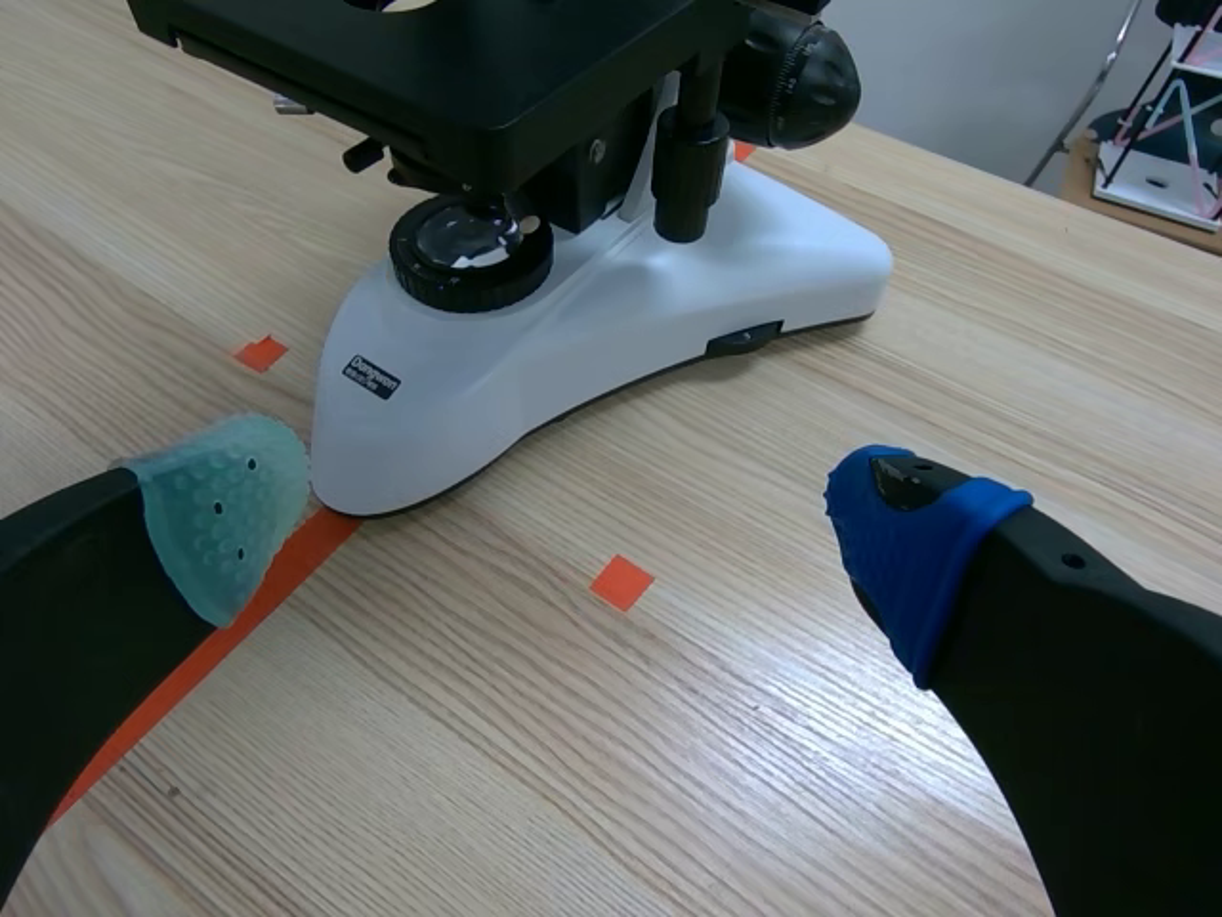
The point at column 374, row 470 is 34 mm above the work surface.
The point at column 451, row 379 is 61 mm above the work surface.
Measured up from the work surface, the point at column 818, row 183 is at 0 mm.
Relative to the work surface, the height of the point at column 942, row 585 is 195 mm.
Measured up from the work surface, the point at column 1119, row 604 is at 217 mm.
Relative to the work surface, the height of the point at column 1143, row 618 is 219 mm.
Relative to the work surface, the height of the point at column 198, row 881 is 0 mm.
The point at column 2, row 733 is 201 mm above the work surface.
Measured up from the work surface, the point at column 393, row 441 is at 45 mm.
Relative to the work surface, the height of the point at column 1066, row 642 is 209 mm.
